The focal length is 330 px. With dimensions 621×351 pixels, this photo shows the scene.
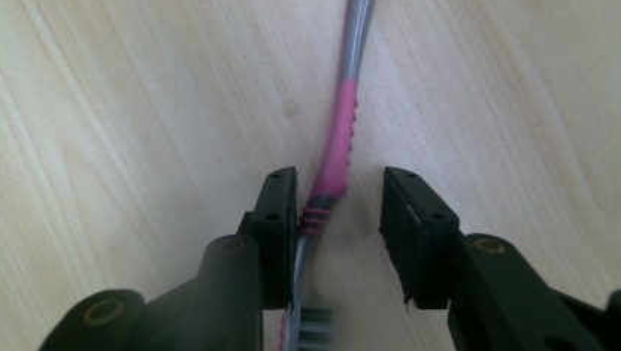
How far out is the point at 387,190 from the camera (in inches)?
3.54

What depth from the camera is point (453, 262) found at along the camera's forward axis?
0.226ft

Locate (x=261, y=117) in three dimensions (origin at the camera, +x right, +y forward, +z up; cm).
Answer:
(-1.7, 11.4, 2.0)

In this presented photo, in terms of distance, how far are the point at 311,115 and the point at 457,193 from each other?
58mm

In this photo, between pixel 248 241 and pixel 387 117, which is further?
pixel 387 117

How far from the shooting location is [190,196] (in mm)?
118

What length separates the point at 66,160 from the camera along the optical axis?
119mm

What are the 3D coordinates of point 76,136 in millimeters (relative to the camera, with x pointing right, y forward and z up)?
(-85, 118, 14)

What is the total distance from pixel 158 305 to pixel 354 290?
0.07m

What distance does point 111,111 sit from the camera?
0.382ft

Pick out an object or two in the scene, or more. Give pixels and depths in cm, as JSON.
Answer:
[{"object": "desk", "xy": [147, 108], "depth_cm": 11.6}]

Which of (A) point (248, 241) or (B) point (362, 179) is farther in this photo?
(B) point (362, 179)

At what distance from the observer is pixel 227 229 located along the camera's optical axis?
0.12m

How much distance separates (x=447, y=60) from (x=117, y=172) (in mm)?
123

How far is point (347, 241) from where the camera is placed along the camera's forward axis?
0.382 ft

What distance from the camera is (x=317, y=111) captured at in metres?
0.11

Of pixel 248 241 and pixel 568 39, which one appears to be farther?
pixel 568 39

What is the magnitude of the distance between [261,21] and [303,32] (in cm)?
1.5
